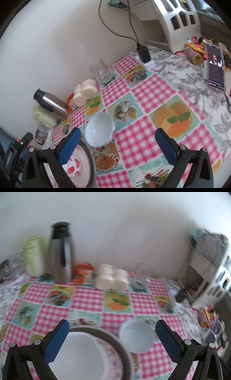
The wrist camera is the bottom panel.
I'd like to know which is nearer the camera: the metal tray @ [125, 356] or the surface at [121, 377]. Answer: The surface at [121, 377] is in front.
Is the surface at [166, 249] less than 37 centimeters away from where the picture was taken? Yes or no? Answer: no
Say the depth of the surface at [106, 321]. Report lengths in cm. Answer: Close to 34.0 centimeters.
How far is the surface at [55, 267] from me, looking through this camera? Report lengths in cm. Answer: I'd say 38.7 centimeters.
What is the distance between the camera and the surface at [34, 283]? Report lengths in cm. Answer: The surface at [34, 283] sits about 39.7 centimeters away.
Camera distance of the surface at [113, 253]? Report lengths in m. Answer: Looks like 0.569 meters.
